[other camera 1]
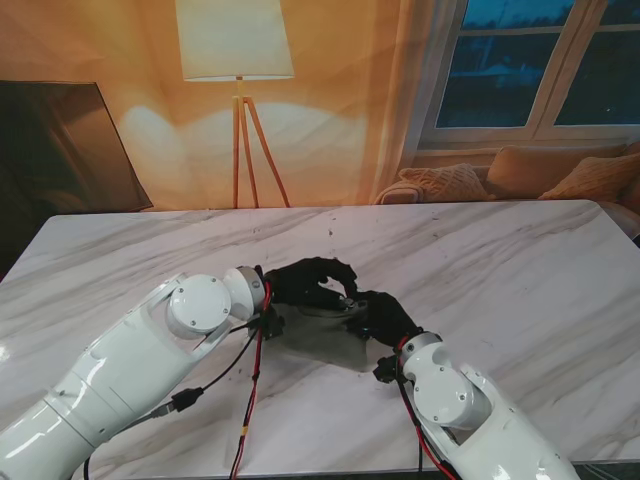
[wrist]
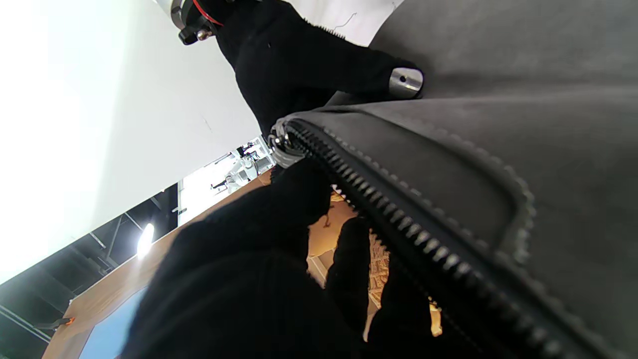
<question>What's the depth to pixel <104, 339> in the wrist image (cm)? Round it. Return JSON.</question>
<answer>{"answer_cm": 84}</answer>
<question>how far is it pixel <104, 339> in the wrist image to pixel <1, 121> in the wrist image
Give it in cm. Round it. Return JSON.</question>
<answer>{"answer_cm": 76}</answer>
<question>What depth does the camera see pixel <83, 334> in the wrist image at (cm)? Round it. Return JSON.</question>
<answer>{"answer_cm": 92}</answer>
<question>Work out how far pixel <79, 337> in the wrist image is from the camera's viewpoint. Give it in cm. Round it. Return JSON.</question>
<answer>{"answer_cm": 91}</answer>
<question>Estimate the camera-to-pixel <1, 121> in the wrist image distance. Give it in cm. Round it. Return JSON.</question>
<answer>{"answer_cm": 85}</answer>
